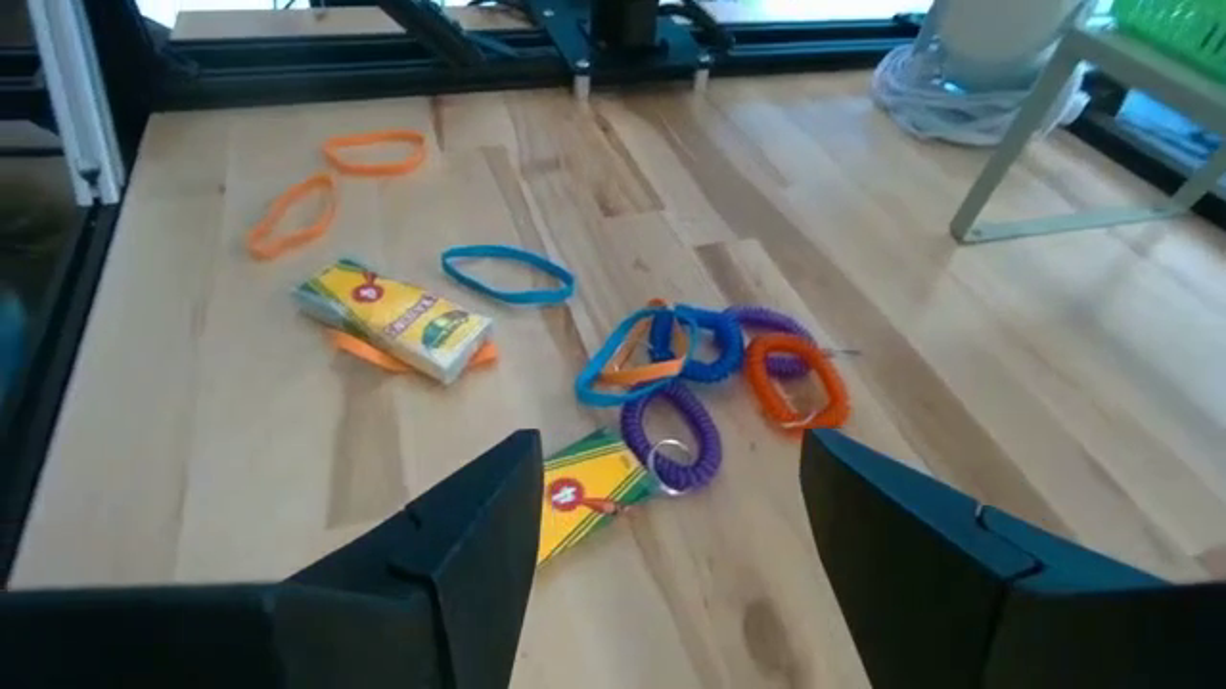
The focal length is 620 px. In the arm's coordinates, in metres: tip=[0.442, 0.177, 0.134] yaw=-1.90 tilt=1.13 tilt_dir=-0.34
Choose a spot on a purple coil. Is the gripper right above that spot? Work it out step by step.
Purple coil: at (682, 477)
Where the gripper would land: (648, 687)
Gap right in the picture ≈ 0.016 m
Gap up in the picture ≈ 0.080 m
Picture right, in the arm's axes = (cos(yaw), sin(yaw)) = (cos(-1.90), sin(-1.90)) = (-0.323, -0.946)
Picture up, in the arm's axes = (-sin(yaw), cos(yaw)) = (0.946, -0.323)
Move = gap right * picture right + gap up * picture up = 0.016 * (-0.323, -0.946) + 0.080 * (0.946, -0.323) = (0.071, -0.041) m
New position = tip + move = (0.442, 0.177) + (0.071, -0.041) = (0.513, 0.136) m
Distance to move = sqrt(0.071^2 + (-0.041)^2) = 0.082 m
Lined up (within 0.02 m)? 0.082 >= 0.02, so no
